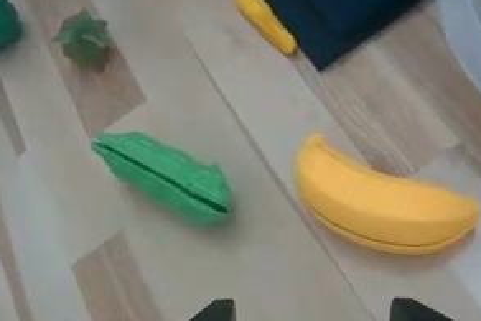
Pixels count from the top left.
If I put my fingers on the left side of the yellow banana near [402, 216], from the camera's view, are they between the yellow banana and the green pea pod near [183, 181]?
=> yes
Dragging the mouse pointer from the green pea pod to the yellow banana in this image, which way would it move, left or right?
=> right
